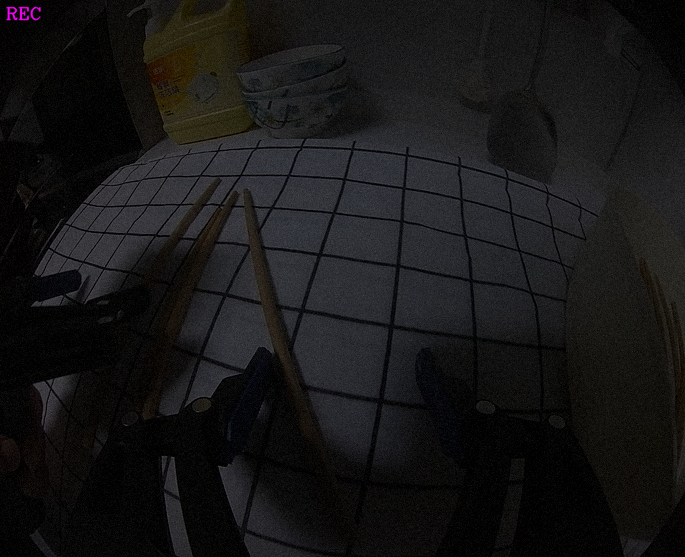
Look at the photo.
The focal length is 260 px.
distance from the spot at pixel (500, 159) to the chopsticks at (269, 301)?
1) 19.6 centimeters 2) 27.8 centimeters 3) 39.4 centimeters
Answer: 2
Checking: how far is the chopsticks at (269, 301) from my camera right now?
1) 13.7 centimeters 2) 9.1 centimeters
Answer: 1
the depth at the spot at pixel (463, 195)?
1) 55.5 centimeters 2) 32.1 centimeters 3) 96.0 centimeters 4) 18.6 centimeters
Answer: 4
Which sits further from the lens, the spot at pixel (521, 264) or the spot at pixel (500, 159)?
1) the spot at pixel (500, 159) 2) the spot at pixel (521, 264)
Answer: 1
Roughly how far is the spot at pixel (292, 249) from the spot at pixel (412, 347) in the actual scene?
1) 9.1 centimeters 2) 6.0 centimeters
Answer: 1
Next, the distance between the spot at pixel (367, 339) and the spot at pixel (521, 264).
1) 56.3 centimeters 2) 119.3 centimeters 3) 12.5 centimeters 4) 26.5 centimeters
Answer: 3
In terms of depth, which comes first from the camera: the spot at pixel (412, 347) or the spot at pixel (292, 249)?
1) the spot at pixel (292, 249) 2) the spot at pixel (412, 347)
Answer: 2
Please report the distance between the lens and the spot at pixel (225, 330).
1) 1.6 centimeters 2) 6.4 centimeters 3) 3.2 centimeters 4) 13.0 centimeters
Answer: 4
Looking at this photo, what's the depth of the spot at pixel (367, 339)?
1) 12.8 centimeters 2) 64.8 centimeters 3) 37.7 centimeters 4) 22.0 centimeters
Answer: 1
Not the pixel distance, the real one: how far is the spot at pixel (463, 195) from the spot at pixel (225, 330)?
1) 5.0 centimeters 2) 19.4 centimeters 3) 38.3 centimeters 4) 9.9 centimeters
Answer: 2
